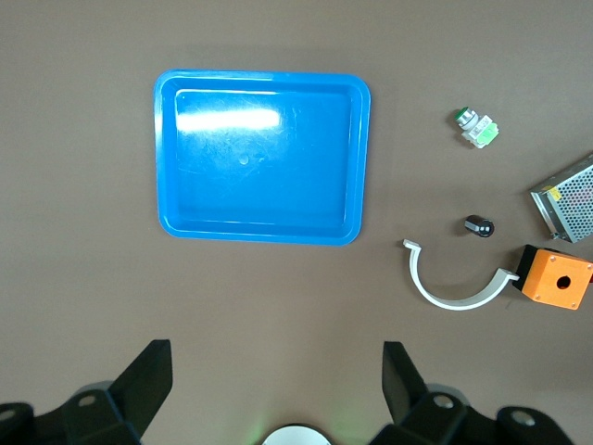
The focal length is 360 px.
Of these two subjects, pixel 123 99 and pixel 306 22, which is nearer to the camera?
pixel 306 22

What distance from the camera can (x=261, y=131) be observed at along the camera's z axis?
58.2 cm

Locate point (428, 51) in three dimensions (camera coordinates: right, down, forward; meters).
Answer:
(0.198, -0.268, 0.546)

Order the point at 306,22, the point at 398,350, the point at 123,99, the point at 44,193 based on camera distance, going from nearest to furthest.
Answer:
1. the point at 398,350
2. the point at 306,22
3. the point at 123,99
4. the point at 44,193

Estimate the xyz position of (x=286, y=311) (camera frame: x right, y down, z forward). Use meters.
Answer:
(-0.023, 0.154, 0.648)

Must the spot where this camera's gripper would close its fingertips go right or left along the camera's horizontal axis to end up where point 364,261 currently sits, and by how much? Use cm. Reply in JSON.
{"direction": "right", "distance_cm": 12.3}

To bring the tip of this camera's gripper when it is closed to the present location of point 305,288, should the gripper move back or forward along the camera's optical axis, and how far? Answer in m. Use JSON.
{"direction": "forward", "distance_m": 0.472}

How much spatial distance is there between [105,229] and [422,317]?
583mm

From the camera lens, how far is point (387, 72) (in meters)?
0.555

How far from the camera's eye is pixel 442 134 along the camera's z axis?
57.1 cm

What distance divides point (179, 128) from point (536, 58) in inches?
22.34

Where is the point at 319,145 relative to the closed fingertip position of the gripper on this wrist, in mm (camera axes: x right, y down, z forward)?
(42, -194, 419)

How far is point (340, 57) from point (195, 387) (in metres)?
0.647

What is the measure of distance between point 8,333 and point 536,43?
104.3 cm

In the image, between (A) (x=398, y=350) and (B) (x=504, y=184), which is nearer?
(A) (x=398, y=350)

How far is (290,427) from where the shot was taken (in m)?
0.688

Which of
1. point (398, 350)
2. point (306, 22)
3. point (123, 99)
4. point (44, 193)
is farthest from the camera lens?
point (44, 193)

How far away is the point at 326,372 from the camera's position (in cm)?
67.0

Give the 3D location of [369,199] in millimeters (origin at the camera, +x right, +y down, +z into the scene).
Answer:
(116, -44, 599)

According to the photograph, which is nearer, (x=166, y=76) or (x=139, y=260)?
(x=166, y=76)

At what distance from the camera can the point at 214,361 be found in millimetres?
676

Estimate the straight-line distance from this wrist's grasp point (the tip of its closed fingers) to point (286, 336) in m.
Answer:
0.514

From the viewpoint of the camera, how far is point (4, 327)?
680 millimetres

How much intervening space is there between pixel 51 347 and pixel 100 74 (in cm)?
51.5

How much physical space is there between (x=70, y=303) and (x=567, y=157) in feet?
2.946

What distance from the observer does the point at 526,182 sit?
58.1cm

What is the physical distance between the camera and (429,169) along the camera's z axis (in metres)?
0.584
